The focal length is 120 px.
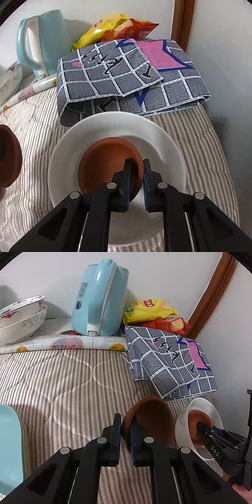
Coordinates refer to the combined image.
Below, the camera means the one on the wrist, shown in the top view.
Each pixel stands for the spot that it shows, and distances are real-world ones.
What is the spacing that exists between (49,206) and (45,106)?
0.20 m

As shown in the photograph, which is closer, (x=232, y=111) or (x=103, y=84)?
(x=103, y=84)

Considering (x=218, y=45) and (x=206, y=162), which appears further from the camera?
(x=218, y=45)

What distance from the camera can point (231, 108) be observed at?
0.22 meters

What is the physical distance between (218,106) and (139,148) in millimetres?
306

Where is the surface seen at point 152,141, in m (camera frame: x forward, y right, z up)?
(0.111, 0.025, -0.015)

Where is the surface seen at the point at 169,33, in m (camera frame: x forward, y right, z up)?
(0.338, 0.155, 0.369)

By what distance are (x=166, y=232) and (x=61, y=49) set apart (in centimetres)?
38.0

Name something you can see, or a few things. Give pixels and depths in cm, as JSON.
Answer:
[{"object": "glossy white bowl", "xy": [115, 124], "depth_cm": 12.2}]

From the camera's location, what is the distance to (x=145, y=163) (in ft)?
0.33

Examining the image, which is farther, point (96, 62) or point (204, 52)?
point (204, 52)

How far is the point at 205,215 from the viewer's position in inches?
1.58

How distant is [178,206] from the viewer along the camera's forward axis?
52 millimetres

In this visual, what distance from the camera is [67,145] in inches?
4.28

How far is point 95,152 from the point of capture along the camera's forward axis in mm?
121

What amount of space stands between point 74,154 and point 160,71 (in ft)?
0.61

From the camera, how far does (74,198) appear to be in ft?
0.20

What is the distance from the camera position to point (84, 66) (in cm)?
19.3
